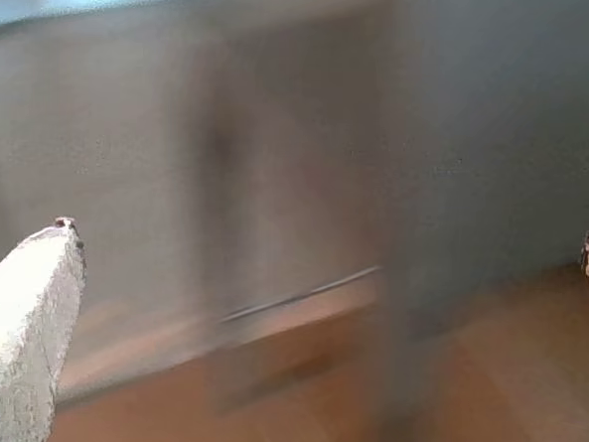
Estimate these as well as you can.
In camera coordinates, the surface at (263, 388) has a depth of 100.0 centimetres.
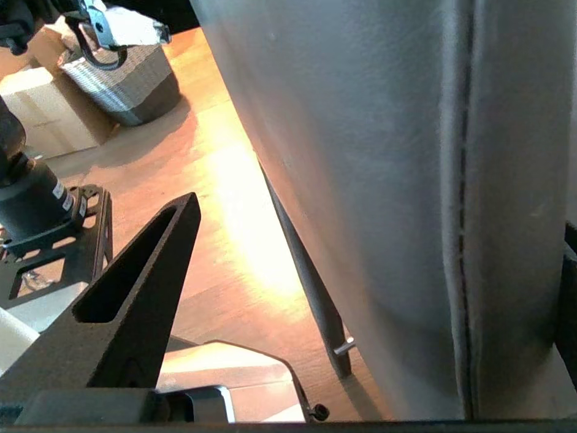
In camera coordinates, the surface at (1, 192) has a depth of 49.7 centimetres.
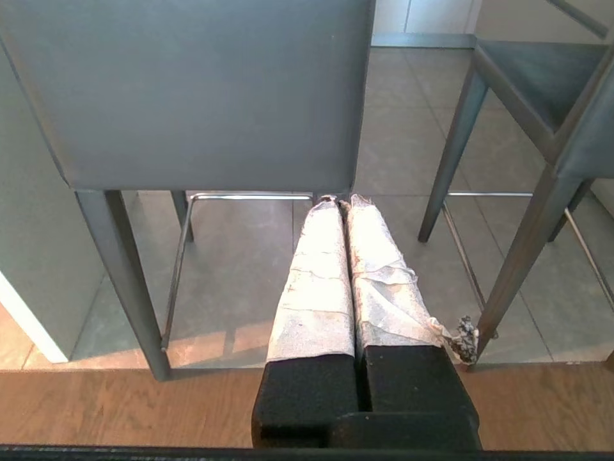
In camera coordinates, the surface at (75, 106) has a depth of 44.1 centimetres.
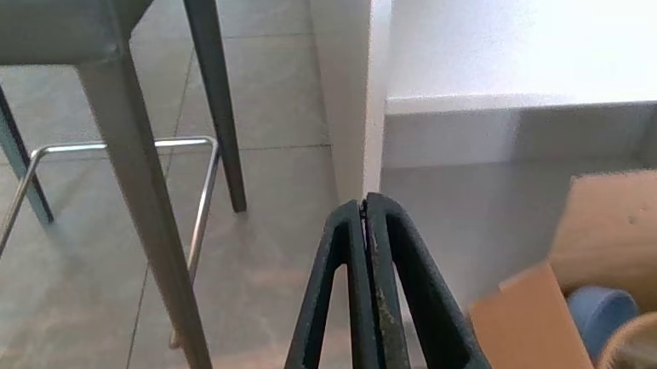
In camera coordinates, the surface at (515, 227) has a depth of 85.8 centimetres.
